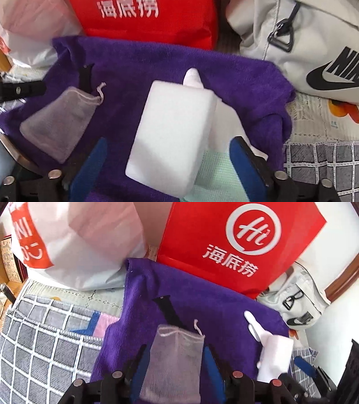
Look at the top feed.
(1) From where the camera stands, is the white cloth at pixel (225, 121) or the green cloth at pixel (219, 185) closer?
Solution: the green cloth
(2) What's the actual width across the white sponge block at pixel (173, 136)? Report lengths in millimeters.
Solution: roughly 53 millimeters
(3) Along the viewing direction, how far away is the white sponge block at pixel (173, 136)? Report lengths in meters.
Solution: roughly 0.121 meters
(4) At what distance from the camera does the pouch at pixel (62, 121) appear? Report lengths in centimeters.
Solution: roughly 20.5 centimeters
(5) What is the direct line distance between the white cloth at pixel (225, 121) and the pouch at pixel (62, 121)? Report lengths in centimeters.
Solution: roughly 19.9 centimeters
